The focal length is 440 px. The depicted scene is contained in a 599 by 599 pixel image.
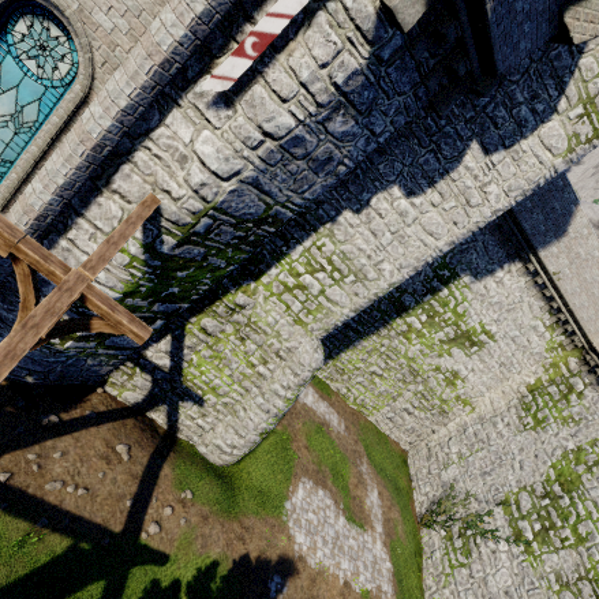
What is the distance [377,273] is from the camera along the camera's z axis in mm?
13681

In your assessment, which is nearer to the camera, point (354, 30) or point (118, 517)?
point (354, 30)

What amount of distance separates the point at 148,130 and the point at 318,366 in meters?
9.02

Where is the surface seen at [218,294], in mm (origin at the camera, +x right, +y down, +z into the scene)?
(-2427, -97, 13531)

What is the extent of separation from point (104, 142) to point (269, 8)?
3.59m

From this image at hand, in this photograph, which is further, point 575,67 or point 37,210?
point 575,67

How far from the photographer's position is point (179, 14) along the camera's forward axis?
717cm

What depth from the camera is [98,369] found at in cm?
1350

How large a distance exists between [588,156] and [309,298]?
8189 centimetres

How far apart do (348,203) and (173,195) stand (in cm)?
523

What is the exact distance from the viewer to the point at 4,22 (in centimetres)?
803

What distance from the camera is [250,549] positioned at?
14.6m

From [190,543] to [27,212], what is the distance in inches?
403

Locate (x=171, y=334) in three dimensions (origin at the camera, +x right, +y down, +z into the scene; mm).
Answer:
(-4025, 1189, 13980)

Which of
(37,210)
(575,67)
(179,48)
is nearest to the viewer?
(179,48)

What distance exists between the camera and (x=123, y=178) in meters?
9.07

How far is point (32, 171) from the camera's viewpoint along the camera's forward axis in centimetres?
903

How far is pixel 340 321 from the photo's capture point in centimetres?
1476

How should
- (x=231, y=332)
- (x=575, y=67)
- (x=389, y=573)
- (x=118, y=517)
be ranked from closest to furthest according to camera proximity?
(x=575, y=67)
(x=118, y=517)
(x=231, y=332)
(x=389, y=573)

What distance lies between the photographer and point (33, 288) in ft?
20.7

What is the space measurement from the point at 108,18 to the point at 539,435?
25676 millimetres

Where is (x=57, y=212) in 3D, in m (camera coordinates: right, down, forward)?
(-4.72, -1.65, 9.07)
